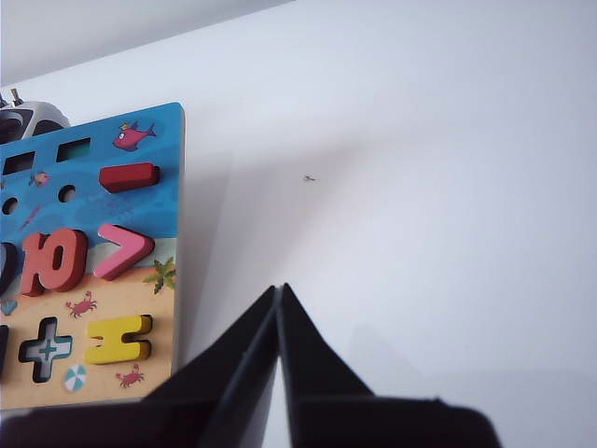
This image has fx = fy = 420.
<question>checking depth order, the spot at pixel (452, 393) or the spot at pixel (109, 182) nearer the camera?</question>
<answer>The spot at pixel (452, 393)</answer>
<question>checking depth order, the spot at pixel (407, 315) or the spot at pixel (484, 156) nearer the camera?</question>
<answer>The spot at pixel (407, 315)</answer>
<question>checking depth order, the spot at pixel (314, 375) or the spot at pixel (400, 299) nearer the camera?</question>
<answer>The spot at pixel (314, 375)</answer>
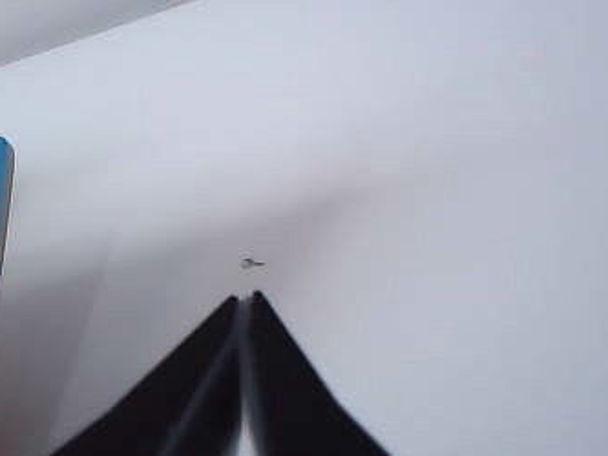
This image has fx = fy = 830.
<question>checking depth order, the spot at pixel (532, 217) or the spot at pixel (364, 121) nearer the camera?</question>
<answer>The spot at pixel (532, 217)</answer>
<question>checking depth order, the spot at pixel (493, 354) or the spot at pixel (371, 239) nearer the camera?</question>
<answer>The spot at pixel (493, 354)</answer>
